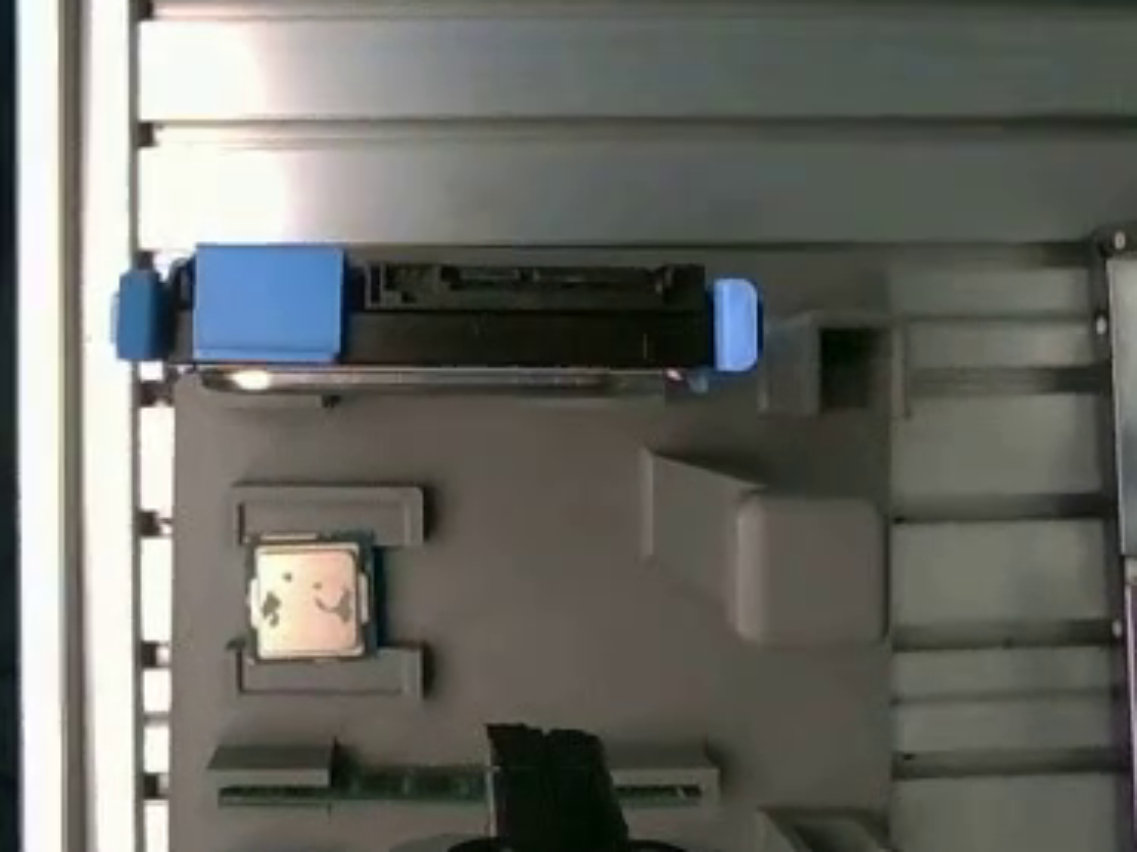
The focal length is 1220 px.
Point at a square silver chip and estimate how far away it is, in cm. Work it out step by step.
Location: (311, 586)
Endpoints: (249, 603), (368, 598)
Apparent size = √((368 - 249)² + (603 - 598)²) = 119 px
Physical size ≈ 3.4 cm
Distance from the camera = focal length × physical size / apparent size = 1220 × 3.4 / 119 = 34.9 cm
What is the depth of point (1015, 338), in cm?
37.8
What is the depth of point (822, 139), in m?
0.380
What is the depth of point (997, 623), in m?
0.375
